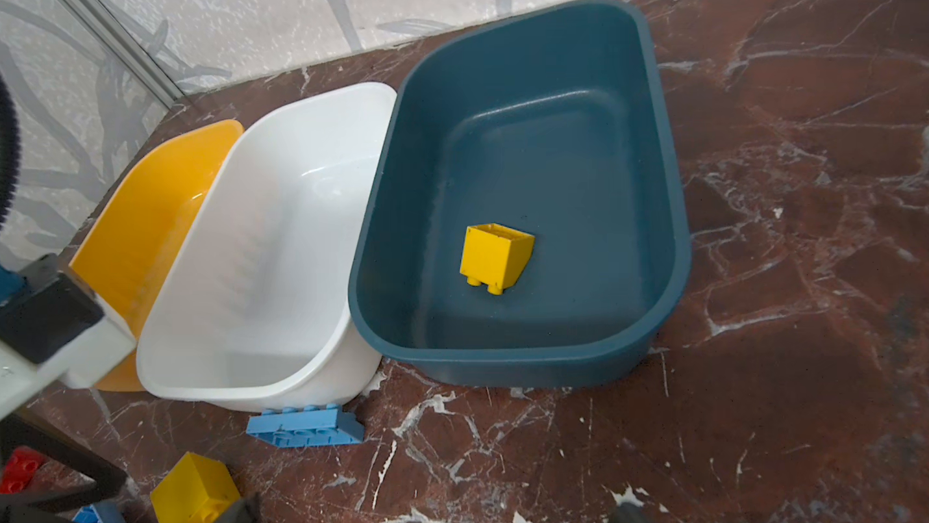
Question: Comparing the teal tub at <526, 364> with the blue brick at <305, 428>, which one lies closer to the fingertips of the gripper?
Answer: The teal tub

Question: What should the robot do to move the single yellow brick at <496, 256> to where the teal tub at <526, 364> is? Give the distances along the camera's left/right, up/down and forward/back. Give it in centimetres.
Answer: Right 0.1 cm / down 4.4 cm / back 7.6 cm

